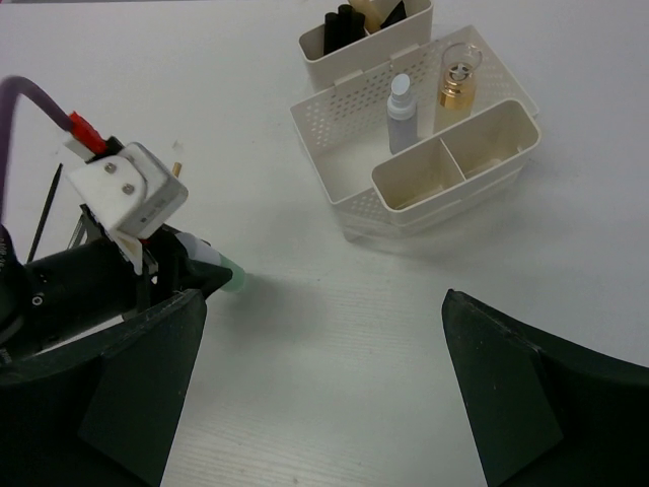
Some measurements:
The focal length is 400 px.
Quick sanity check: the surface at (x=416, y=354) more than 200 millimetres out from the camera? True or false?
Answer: True
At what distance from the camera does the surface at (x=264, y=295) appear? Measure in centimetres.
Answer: Depth: 43.8 centimetres.
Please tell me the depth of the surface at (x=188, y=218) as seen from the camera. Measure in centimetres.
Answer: I'd say 48.8 centimetres.
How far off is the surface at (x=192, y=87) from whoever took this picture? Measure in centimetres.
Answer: Depth: 55.7 centimetres.
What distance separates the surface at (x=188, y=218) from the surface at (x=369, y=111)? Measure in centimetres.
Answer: Close to 25.0 centimetres.
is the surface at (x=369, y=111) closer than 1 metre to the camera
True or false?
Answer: True
